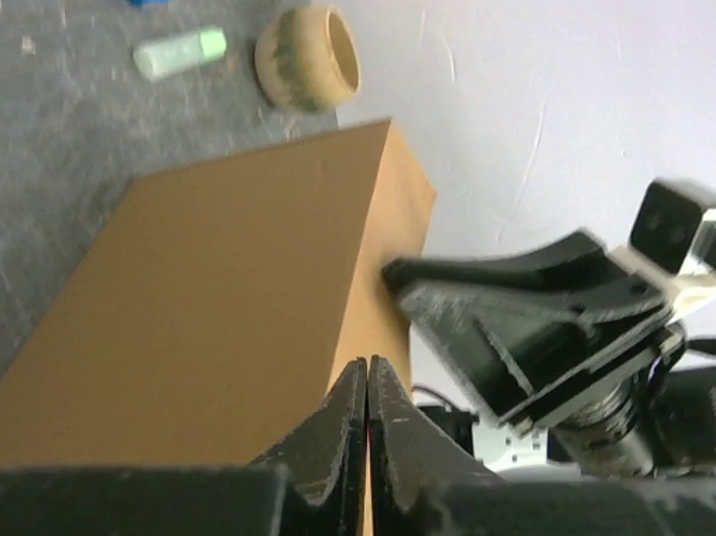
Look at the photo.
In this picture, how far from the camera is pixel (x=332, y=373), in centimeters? 19.6
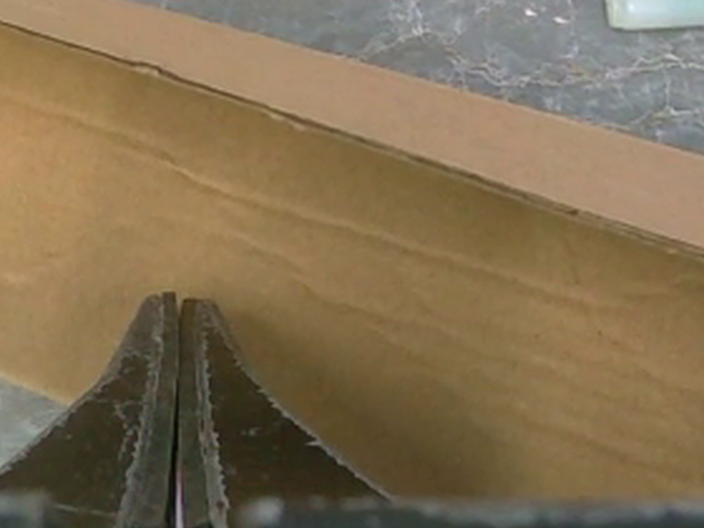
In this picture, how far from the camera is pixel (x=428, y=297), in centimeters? 15.0
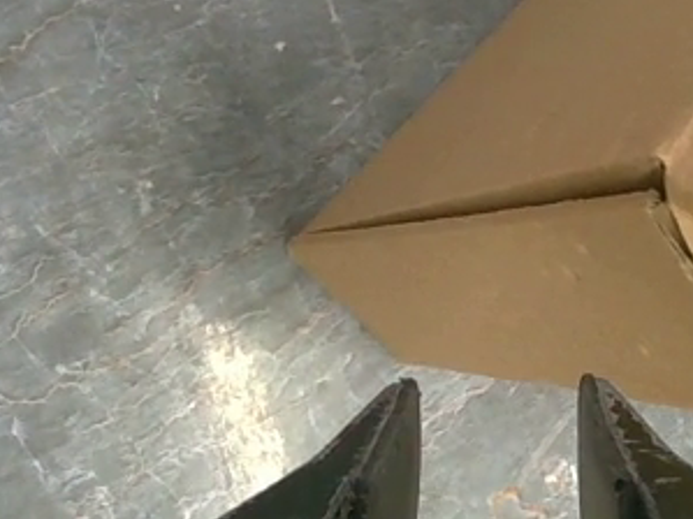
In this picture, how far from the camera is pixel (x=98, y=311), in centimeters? 28.8
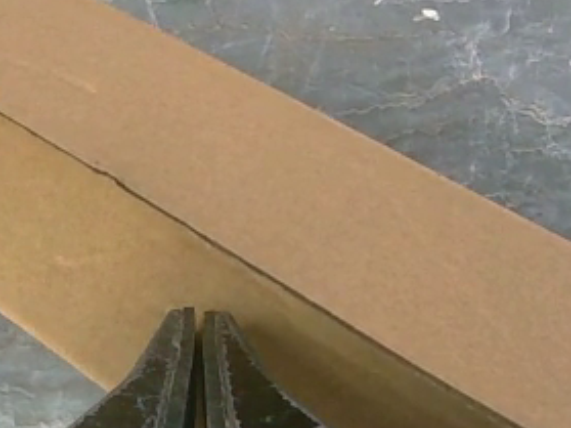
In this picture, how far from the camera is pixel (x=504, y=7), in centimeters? 35.8
